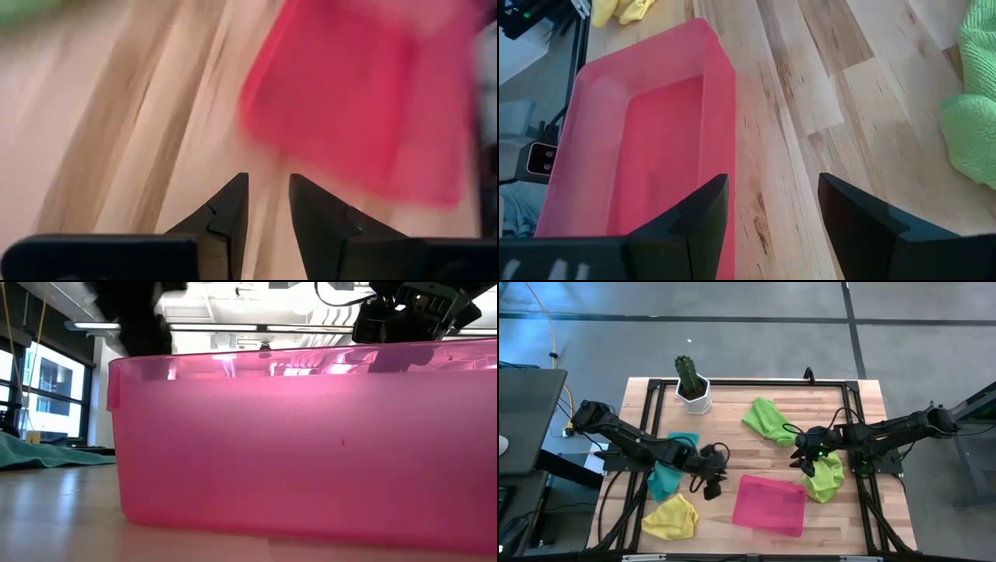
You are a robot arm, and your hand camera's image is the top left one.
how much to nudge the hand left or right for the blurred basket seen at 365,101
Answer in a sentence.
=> The lateral move that lines the hand up with the blurred basket seen at 365,101 is 4.2 inches to the right.
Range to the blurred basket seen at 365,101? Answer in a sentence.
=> From where the picture was taken, the blurred basket seen at 365,101 is about 10.1 inches away.
